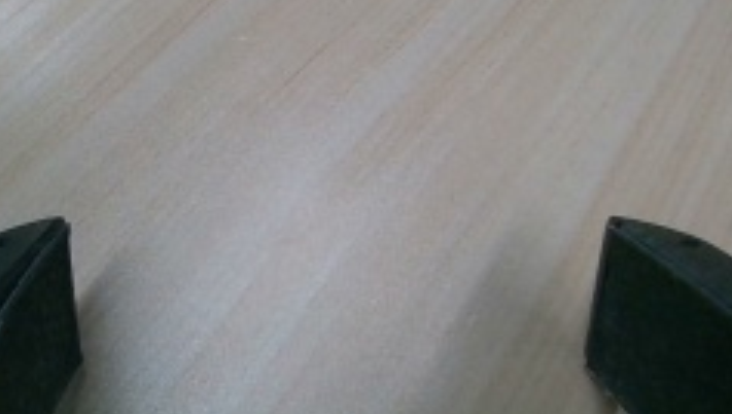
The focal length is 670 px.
Q1. Quick one: depth of the spot at (x=597, y=325)? Give it in cm.
A1. 10.1

Q2. Which is the closer of the two, the spot at (x=656, y=128) or the spot at (x=634, y=384)?
A2. spot at (x=634, y=384)

Q3. Tell me if the spot at (x=100, y=118) is nearer to the camera than 20 centimeters. True or false?
A3. true

Q4. Measured from the camera, is the spot at (x=307, y=16) farther than the spot at (x=267, y=202)? True or false?
A4. true

Q5. For this image, determine the depth of the spot at (x=75, y=248). Give it in cm.
A5. 10.7

Q6. The spot at (x=307, y=16) and the spot at (x=656, y=128): distance? Give it in cm.
A6. 7.1

